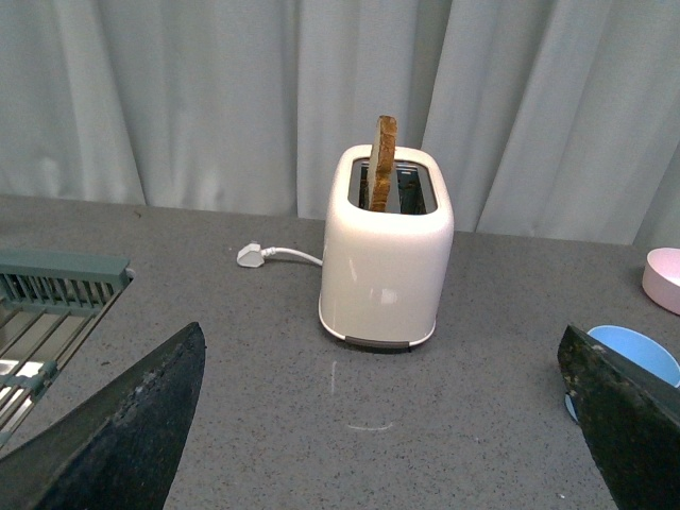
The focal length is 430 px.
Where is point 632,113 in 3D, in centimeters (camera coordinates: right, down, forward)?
(41.5, -21.0, 59.4)

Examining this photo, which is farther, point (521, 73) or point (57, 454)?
point (521, 73)

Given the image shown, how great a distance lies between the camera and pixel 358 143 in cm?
65.5

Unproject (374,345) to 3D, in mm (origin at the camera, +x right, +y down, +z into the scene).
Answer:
(39, 93, 467)

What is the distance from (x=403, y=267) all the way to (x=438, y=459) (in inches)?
6.95

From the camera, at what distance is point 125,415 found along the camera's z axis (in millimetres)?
69

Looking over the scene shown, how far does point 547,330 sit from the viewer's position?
52.4 cm

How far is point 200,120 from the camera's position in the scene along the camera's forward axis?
0.663 meters

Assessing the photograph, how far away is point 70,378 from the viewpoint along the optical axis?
42.9 centimetres

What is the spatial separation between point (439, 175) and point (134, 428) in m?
0.465

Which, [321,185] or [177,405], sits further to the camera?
[321,185]

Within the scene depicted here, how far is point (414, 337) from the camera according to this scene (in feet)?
1.532

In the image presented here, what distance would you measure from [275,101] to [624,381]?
0.635 metres

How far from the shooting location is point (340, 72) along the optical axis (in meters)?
0.601

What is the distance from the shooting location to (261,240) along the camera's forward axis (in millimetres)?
664

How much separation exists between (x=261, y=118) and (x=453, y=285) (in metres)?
0.381

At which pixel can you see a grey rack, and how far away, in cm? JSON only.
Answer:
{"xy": [44, 308], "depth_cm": 58.8}

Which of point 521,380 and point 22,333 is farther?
point 22,333
